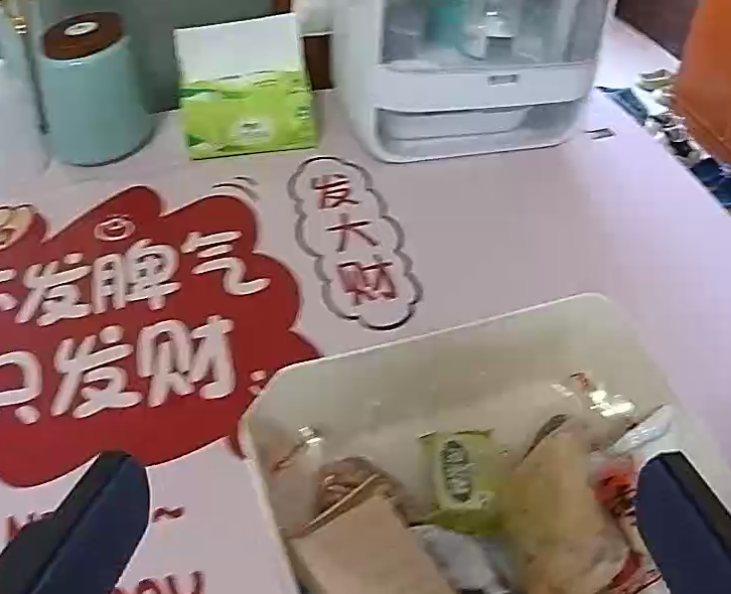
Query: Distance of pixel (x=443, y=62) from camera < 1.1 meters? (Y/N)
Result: Y.
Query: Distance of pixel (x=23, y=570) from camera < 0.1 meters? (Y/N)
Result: Y.
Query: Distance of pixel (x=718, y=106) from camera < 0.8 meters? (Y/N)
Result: N.
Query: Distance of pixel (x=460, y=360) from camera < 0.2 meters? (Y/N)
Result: N.
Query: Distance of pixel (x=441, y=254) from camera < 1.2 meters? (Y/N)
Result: Y.
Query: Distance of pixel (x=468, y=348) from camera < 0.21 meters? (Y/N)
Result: N.
